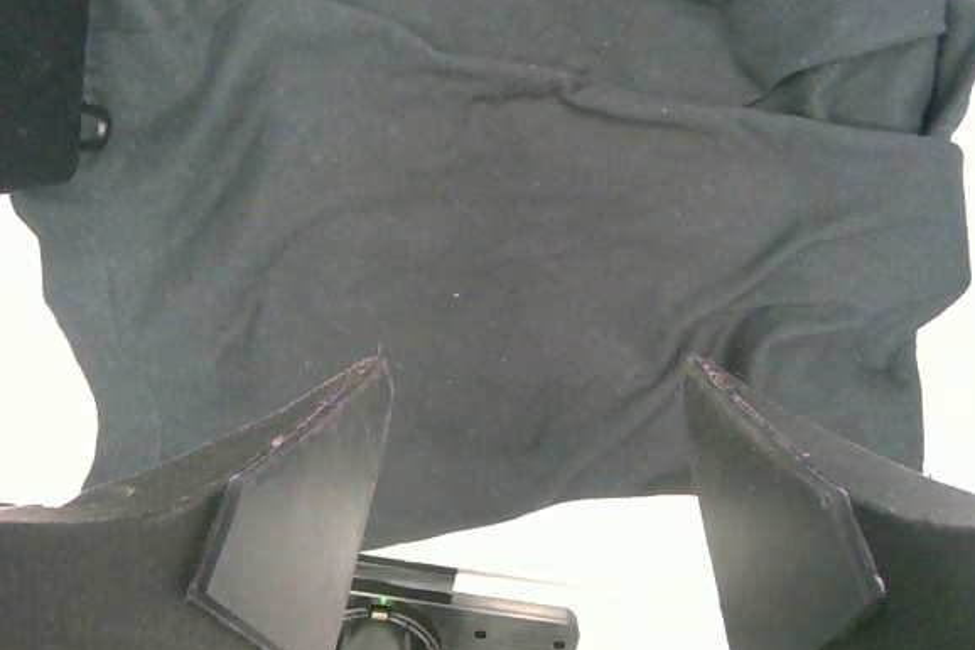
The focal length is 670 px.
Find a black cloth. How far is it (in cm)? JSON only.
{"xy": [533, 137], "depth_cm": 25.0}
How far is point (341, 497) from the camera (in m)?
0.115
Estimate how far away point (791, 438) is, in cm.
9.7
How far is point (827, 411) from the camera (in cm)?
25.3
